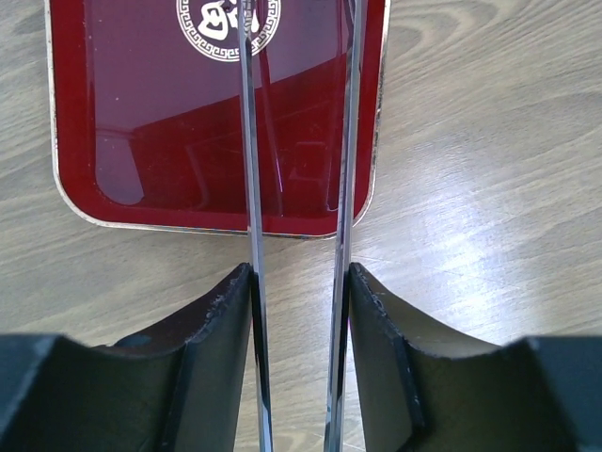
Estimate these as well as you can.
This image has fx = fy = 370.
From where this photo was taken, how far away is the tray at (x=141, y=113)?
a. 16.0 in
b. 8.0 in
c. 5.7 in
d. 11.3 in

b

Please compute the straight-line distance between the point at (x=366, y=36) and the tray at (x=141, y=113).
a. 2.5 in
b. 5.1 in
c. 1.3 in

b

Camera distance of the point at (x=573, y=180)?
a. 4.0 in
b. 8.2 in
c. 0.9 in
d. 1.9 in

b

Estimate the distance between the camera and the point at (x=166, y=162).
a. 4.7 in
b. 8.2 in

b

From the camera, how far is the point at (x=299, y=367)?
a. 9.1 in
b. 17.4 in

a

